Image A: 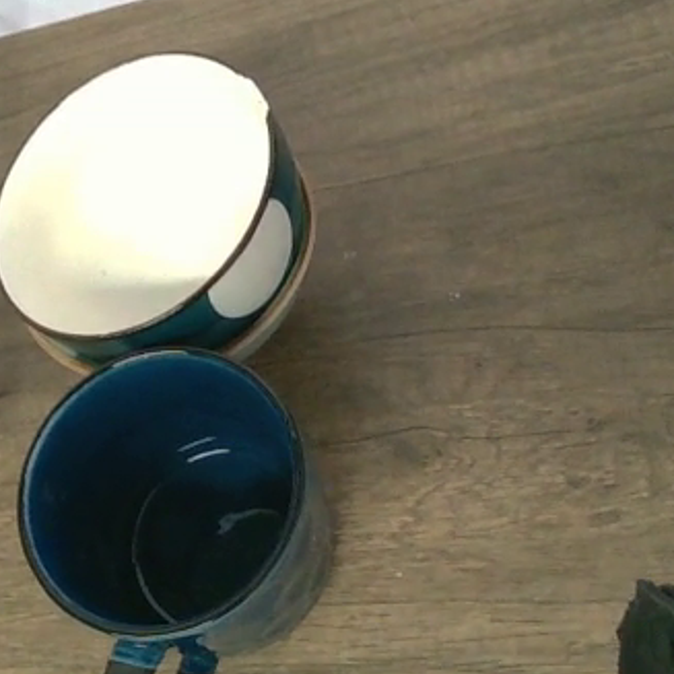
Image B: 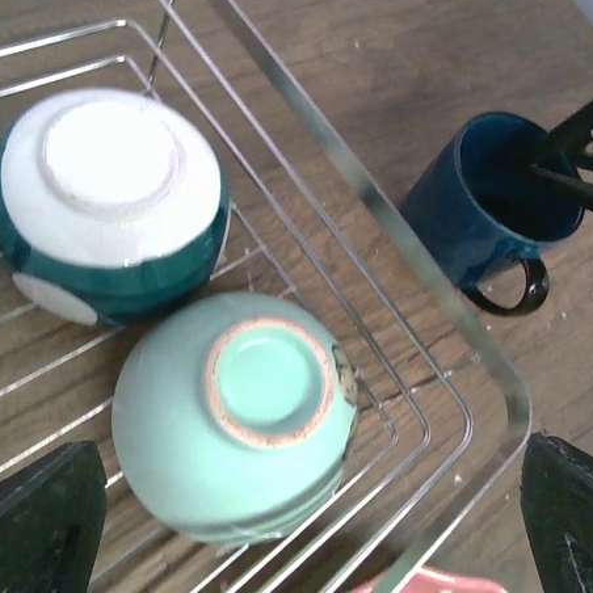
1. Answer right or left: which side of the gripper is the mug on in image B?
Right.
